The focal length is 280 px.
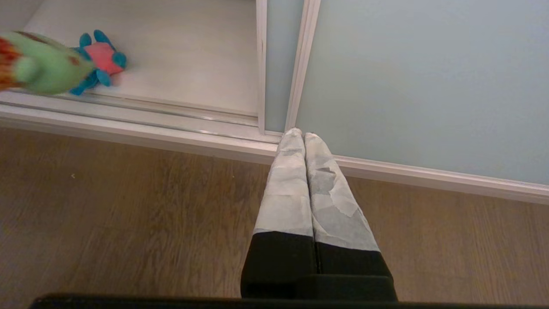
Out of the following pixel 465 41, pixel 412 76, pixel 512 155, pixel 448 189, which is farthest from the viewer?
pixel 448 189

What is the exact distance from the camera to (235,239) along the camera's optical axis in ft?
2.30

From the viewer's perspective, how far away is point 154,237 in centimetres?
68.9

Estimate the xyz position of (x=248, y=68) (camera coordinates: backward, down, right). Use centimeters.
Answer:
(-81.7, -25.1, -7.7)

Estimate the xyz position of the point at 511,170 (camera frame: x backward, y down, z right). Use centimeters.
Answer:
(-70.3, 4.1, 60.9)

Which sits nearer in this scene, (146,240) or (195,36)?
(146,240)

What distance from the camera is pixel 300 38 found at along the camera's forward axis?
38.8 centimetres

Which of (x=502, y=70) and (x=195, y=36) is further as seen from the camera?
(x=195, y=36)

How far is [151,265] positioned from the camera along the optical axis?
26.09 inches

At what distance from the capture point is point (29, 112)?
0.73m

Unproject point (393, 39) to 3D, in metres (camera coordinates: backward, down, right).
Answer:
(-0.386, -0.161, 0.167)

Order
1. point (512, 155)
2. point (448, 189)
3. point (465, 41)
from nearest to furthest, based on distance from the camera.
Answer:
1. point (465, 41)
2. point (512, 155)
3. point (448, 189)

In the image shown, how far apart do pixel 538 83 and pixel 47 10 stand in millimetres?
1259

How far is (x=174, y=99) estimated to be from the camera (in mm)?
765

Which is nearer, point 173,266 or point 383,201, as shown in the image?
point 173,266

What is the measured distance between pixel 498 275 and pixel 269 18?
0.85m

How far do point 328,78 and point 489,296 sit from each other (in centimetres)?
70.4

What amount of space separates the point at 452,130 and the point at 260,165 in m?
0.47

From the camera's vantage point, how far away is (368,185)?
0.79m

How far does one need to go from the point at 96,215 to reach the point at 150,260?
188 mm

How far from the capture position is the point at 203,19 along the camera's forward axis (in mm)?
875

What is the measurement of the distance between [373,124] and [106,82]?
67.7 centimetres

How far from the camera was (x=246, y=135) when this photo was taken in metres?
0.74
